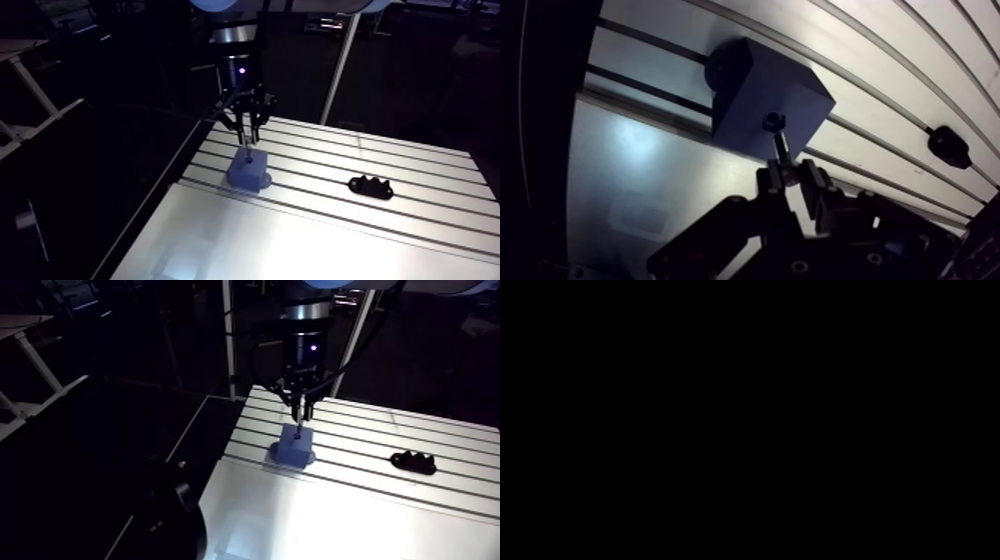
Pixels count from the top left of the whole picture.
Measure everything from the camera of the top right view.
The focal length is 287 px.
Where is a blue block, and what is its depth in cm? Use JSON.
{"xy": [757, 93], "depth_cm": 20.6}
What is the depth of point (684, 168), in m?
0.321
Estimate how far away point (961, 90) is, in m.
0.290
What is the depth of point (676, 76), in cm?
26.7
